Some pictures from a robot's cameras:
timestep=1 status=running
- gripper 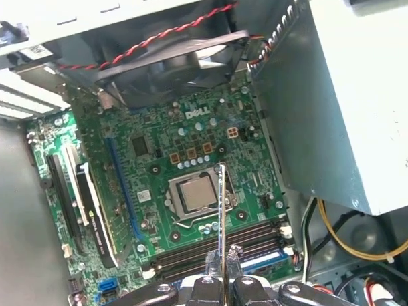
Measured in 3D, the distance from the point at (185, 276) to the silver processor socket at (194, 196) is 8.6 centimeters.
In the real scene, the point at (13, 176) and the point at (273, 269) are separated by 28.3 centimeters, point to point.
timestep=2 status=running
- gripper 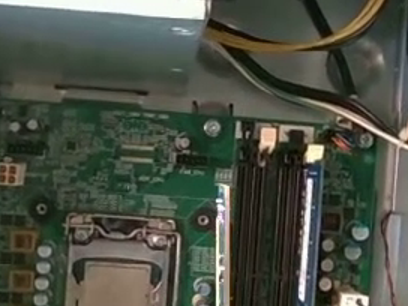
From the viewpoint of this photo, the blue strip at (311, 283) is 25.1 centimeters away.
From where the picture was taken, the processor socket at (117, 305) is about 27.0 centimeters away.
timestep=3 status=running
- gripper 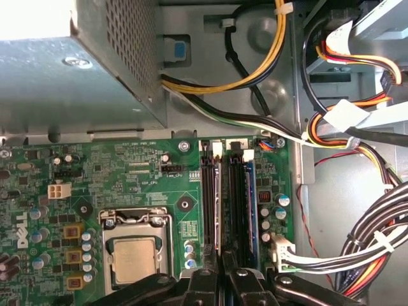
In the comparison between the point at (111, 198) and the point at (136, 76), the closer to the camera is the point at (136, 76).
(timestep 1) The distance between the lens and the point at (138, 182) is 28.7 centimeters.
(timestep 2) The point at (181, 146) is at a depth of 27.7 centimeters.
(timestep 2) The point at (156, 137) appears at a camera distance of 28.0 centimeters.
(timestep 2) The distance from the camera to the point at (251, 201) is 27.7 centimeters.
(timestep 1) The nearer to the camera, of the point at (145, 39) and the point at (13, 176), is the point at (145, 39).
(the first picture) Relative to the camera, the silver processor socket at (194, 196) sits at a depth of 28.3 centimeters.
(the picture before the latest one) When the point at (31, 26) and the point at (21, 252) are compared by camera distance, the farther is the point at (21, 252).
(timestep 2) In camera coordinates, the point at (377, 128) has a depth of 27.6 centimeters.
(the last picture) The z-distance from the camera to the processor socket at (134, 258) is 18.2 centimeters.
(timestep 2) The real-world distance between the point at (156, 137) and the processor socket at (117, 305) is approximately 8.0 centimeters.
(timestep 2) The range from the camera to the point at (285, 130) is 28.3 centimeters.
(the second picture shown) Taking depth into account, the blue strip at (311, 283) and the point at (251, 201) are 4.7 centimeters apart.
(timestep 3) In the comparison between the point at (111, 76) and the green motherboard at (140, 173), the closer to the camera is the point at (111, 76).
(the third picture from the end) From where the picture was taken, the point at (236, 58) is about 19.1 centimeters away.
